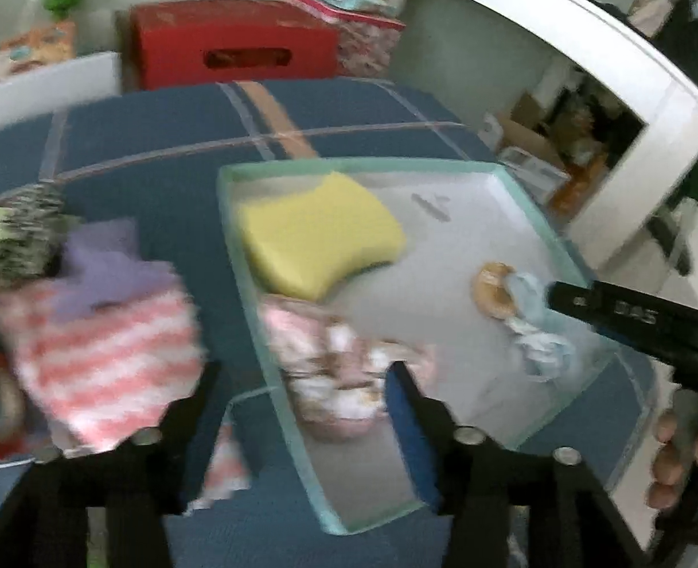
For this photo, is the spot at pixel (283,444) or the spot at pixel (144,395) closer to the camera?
The spot at pixel (144,395).
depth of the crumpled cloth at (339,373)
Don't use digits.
Eighteen centimetres.
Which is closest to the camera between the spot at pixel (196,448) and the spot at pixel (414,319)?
The spot at pixel (196,448).
